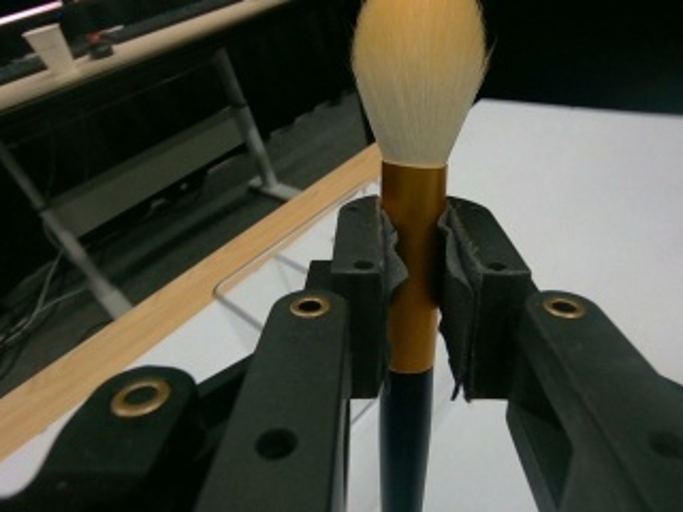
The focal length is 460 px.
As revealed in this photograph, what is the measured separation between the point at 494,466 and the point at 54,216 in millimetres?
1602

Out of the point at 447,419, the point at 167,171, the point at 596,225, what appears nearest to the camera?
the point at 447,419

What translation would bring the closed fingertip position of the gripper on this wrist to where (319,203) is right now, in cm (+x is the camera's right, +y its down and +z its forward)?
(-3.9, -5.7, 44.3)

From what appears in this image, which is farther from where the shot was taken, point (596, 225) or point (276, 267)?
point (596, 225)

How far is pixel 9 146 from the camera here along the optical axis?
1394mm

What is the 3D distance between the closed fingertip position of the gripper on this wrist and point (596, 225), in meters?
0.336

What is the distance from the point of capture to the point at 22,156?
145.9 centimetres

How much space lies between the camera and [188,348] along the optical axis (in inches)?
15.00

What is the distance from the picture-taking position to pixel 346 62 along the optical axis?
8.804 feet

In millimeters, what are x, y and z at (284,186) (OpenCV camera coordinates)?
(-235, -295, 1995)

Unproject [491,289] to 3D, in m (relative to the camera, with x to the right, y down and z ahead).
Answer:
(0.025, 0.006, 0.076)

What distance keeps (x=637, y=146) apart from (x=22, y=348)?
1856mm

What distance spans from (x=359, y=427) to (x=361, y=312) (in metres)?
0.223

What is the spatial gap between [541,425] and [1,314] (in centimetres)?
210.1

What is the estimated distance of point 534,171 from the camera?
46.2 cm

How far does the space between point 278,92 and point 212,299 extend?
216.9 centimetres

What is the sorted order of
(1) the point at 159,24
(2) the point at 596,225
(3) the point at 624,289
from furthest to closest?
(1) the point at 159,24, (2) the point at 596,225, (3) the point at 624,289

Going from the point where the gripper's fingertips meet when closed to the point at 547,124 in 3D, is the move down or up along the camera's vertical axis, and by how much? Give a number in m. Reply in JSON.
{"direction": "up", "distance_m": 0.153}

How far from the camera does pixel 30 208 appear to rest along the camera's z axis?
1.574m

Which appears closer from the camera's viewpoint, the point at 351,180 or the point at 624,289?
the point at 624,289

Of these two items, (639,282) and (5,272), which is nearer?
(639,282)

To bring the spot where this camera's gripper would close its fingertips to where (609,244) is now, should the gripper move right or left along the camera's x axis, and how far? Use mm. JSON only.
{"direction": "right", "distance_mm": 200}

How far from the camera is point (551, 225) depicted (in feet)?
1.277

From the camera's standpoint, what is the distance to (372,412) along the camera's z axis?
0.290 meters

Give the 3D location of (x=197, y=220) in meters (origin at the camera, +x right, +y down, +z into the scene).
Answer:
(-0.613, -0.152, 2.048)

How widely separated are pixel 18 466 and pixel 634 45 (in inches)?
27.49

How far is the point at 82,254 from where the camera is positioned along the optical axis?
5.207 ft
